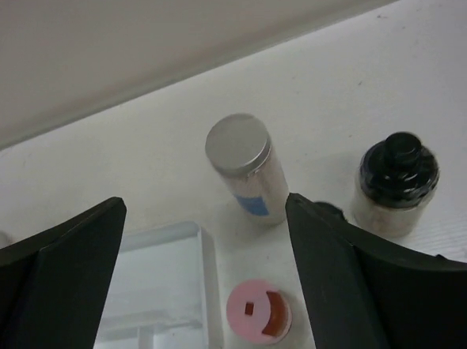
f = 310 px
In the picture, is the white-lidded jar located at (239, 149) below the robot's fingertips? No.
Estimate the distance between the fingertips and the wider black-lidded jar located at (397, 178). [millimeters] The gap is 177 mm.
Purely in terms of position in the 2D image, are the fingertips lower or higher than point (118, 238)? The fingertips are higher in the 2D image.
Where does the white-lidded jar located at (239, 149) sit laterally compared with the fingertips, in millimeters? That's 27 mm right.
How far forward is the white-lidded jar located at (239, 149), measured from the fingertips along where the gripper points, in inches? That'd be 3.9 in.
